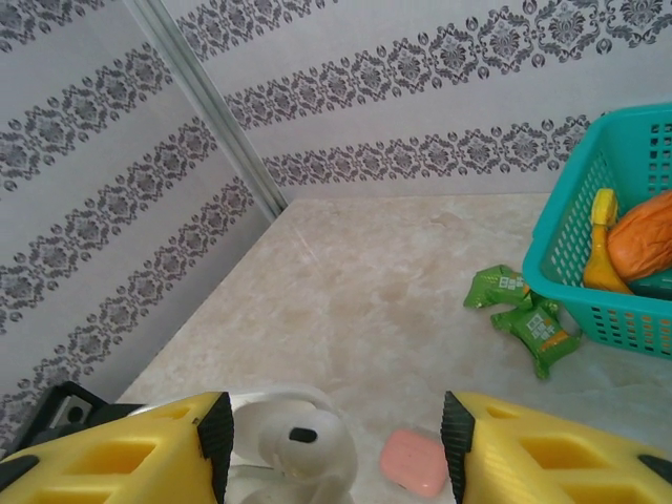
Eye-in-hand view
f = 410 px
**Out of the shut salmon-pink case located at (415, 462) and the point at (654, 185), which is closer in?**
The shut salmon-pink case located at (415, 462).

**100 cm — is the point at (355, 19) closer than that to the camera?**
Yes.

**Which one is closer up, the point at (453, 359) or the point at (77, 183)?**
The point at (453, 359).

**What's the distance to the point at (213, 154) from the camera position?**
About 78.0 cm.

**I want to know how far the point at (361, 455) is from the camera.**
About 38.9 cm.

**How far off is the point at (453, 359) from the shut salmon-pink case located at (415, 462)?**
About 11.7 cm.

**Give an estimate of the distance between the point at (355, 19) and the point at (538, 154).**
About 28.5 cm.

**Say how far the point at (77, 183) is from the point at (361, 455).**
About 55.4 cm.

